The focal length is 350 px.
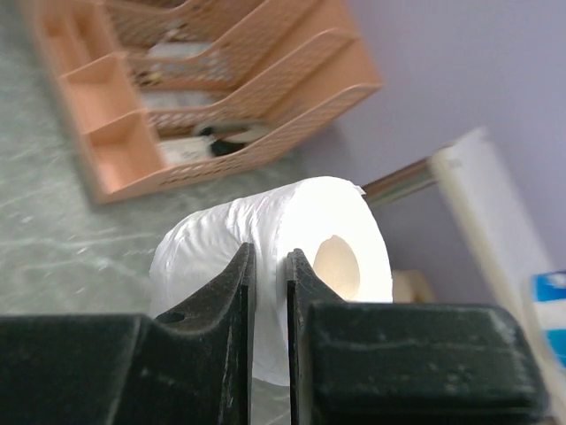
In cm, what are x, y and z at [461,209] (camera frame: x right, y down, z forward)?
(17.9, -0.1, 36.1)

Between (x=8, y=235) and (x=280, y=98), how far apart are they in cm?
43.5

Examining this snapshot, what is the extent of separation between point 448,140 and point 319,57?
256 millimetres

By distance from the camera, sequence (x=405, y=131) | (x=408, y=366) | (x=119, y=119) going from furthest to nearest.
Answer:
(x=405, y=131) → (x=119, y=119) → (x=408, y=366)

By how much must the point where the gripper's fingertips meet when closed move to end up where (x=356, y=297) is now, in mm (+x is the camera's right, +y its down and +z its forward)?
(38, 29, 32)

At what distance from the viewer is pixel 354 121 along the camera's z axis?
67.7 cm

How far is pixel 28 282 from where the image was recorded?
378mm

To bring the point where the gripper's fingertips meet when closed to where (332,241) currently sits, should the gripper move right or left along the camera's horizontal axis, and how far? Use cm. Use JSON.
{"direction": "right", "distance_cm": 2.4}

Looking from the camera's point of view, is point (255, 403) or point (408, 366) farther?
point (255, 403)

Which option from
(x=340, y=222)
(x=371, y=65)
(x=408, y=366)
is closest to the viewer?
(x=408, y=366)

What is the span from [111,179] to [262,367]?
1.357 ft

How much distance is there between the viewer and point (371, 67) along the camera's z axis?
49.4 cm

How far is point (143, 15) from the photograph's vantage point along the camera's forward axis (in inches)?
20.07

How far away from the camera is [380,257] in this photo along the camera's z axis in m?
0.186

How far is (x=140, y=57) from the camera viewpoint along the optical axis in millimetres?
468

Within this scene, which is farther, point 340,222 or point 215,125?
point 215,125

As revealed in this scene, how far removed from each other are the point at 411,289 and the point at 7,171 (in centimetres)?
58.0

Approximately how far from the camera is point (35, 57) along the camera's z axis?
460 millimetres

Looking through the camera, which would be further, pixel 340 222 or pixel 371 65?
pixel 371 65

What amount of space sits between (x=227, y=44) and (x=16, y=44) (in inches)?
10.89

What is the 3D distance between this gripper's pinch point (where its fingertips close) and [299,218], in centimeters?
1.5

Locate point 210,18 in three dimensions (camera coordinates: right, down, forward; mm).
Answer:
(-132, -321, 578)

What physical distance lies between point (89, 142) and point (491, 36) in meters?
0.582

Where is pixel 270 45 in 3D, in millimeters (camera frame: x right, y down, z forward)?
(-33, -277, 584)

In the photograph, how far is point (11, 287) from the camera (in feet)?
1.206

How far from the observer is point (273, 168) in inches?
27.39

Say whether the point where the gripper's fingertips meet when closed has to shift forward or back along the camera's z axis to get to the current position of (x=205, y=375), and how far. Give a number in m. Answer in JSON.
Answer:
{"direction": "back", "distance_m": 0.092}
